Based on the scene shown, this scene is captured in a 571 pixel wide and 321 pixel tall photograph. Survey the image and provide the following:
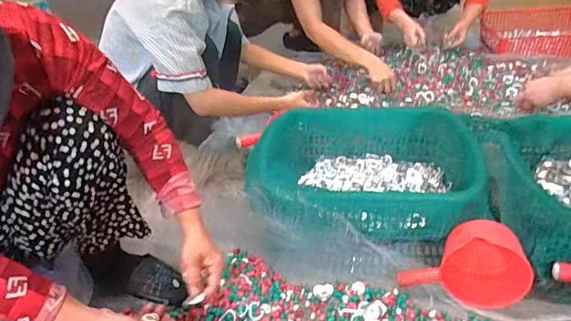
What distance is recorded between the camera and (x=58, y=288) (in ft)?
2.288

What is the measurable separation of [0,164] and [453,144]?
924 millimetres

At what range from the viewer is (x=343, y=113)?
1.179 m

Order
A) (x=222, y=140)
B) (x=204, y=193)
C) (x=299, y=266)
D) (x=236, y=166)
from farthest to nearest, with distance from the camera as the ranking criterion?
(x=222, y=140) → (x=236, y=166) → (x=204, y=193) → (x=299, y=266)

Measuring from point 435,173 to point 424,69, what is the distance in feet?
2.064

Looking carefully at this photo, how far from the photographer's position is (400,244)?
94.9cm

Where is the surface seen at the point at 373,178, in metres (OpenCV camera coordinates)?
(0.217, 0.044, 1.087)

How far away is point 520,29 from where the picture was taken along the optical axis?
1.908 metres

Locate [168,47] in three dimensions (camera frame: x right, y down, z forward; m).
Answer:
(-0.326, -0.314, 1.258)

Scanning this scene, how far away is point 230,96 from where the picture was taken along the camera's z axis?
130.7 cm

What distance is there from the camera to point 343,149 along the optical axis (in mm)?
1183

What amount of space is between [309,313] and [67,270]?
1.644 feet

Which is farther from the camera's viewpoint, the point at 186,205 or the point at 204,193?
the point at 204,193

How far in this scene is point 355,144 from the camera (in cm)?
118.4

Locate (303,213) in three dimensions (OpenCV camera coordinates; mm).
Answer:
(35, 104, 872)

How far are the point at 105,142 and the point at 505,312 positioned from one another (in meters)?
0.749

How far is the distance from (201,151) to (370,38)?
80.8 cm

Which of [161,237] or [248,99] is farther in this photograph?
[248,99]

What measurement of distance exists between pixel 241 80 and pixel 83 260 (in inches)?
47.32

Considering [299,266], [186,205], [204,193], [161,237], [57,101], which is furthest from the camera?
[204,193]

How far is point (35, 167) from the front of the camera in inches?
26.49

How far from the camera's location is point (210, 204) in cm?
107.0

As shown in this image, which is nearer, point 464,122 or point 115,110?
point 115,110
